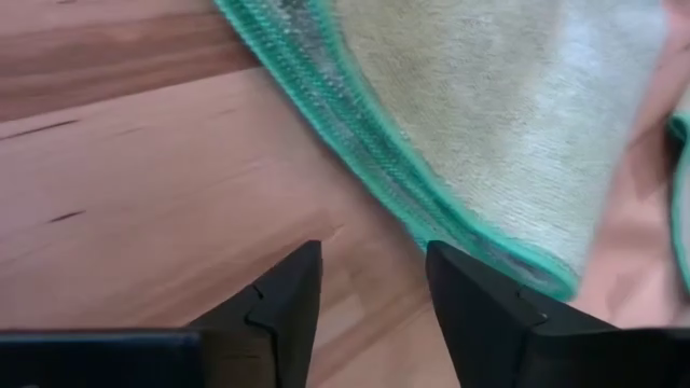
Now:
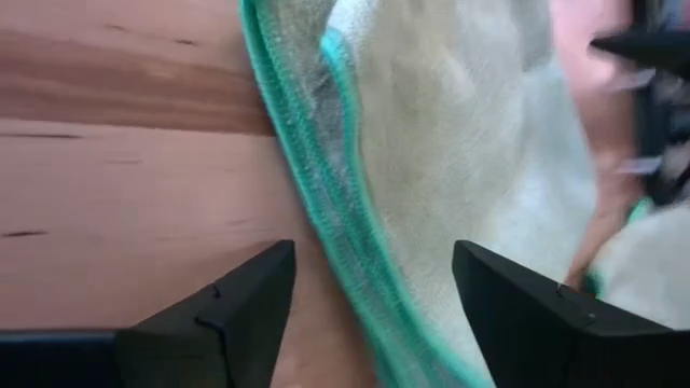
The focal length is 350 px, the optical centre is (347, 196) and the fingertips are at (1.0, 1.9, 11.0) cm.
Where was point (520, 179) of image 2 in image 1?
[557, 33]
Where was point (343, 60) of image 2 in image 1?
out of view
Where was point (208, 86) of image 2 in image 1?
[177, 35]
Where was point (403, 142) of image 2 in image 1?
[398, 27]
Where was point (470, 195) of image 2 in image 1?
[494, 67]
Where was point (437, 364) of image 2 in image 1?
[493, 248]
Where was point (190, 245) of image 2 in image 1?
[214, 192]
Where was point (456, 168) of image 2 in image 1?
[471, 39]
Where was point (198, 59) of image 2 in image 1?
[155, 10]
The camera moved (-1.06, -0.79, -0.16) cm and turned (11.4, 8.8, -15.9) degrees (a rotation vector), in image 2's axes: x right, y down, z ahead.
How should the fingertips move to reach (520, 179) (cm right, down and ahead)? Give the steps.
In image 1: (557, 33)
Lens distortion: small, but the shift is too small to rely on once the turn is undone
Depth by eye ≈ 20.2 cm
Right of the camera = (x - centre x) · depth / focal length = (520 - 347) · 20.2 / 350 = 10.0 cm
Down from the camera = (y - centre y) · depth / focal length = (179 - 196) · 20.2 / 350 = -1.0 cm
Offset = (right, down, depth) - fingertips = (10.0, -1.0, 20.2) - (1.0, 1.9, 11.0) = (9.0, -2.9, 9.2) cm
Is that point where the fingertips would close? no
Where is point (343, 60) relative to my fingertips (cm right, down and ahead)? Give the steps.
In image 1: out of view, so can't triangulate
Depth by eye ≈ 11.4 cm
Right of the camera = (x - centre x) · depth / focal length = (343 - 347) · 11.4 / 350 = -0.1 cm
Down from the camera = (y - centre y) · depth / focal length = (60 - 196) · 11.4 / 350 = -4.4 cm
Offset = (right, down, depth) - fingertips = (-0.1, -4.4, 11.4) - (1.0, 1.9, 11.0) = (-1.1, -6.3, 0.4) cm
Is that point where the fingertips would close? no
